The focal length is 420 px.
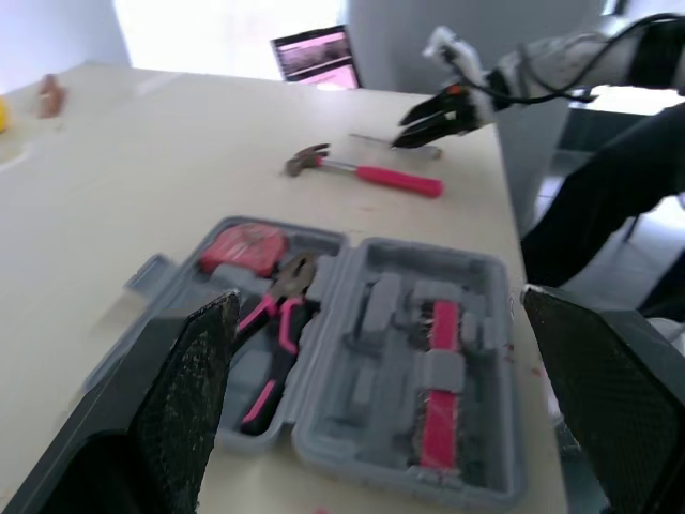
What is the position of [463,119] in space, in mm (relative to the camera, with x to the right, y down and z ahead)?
(128, -155, 461)

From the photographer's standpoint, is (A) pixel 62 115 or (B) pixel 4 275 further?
(A) pixel 62 115

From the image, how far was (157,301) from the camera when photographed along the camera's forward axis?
286mm

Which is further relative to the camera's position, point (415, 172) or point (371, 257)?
point (415, 172)

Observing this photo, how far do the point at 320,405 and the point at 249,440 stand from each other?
1.63 inches

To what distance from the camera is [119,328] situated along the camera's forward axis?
0.28m

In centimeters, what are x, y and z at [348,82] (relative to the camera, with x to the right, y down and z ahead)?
(0.3, -44.7, 105.7)

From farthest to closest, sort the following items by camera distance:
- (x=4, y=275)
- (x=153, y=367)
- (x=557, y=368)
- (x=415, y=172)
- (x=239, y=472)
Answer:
(x=415, y=172) → (x=4, y=275) → (x=239, y=472) → (x=557, y=368) → (x=153, y=367)

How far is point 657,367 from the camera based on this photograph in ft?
0.21

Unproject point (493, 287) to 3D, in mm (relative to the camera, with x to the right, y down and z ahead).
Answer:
(107, 20, 307)

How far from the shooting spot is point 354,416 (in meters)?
0.24

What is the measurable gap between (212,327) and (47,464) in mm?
34

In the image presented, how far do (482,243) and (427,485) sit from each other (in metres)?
0.23

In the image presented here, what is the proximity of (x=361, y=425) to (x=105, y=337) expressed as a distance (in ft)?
0.59

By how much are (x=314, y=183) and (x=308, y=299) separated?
19.4 centimetres

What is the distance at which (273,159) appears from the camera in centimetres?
49.7

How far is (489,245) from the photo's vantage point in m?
0.37

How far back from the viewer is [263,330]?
0.28 metres

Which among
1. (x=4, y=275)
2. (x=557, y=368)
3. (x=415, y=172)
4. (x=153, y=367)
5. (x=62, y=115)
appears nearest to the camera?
(x=153, y=367)

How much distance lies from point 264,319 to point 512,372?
0.522ft

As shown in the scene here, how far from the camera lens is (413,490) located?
0.20 m

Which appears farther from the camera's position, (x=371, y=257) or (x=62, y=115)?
(x=62, y=115)

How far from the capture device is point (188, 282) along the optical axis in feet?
1.02
